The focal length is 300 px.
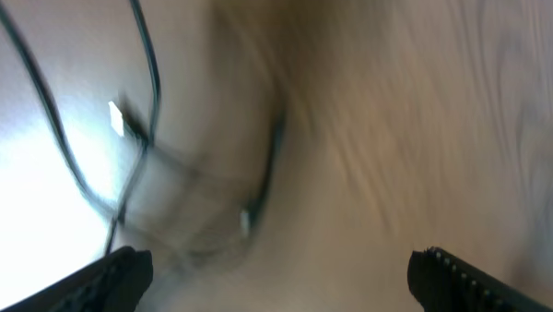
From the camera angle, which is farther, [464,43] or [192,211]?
[464,43]

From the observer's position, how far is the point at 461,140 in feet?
1.227

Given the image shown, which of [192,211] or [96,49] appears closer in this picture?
[96,49]

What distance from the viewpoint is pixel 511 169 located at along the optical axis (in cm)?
42.8

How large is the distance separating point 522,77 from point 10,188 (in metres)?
0.552

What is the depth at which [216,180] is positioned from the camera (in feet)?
0.914

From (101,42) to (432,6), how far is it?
30.5 centimetres

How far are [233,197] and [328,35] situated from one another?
175 millimetres

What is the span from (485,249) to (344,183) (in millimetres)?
320

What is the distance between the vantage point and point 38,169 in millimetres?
228

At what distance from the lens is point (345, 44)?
281 mm

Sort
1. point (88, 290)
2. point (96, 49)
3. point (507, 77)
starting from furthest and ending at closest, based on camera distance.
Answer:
1. point (507, 77)
2. point (96, 49)
3. point (88, 290)

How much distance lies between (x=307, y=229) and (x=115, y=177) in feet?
0.650

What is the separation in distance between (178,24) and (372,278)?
0.373 metres

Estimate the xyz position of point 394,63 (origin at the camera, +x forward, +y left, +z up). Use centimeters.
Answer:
(30.5, -12.1, 9.5)

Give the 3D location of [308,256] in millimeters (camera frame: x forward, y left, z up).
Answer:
(346, -37, -116)

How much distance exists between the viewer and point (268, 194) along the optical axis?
0.302 meters

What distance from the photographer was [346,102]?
30.0cm

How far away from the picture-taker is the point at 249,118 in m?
0.271

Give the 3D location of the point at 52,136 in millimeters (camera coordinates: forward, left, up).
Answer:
(224, 166, 15)

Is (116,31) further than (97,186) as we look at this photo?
No

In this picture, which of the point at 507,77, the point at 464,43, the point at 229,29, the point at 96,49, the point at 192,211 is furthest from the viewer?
the point at 507,77

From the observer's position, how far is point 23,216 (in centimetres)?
23.4
